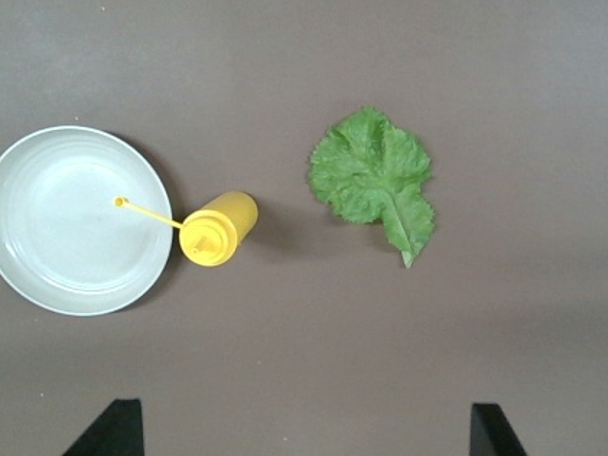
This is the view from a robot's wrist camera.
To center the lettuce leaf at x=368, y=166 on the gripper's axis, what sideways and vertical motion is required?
0.036 meters to the right and 0.059 meters up
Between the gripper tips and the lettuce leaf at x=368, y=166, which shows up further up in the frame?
the lettuce leaf at x=368, y=166
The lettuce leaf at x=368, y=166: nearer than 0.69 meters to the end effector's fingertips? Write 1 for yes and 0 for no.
1
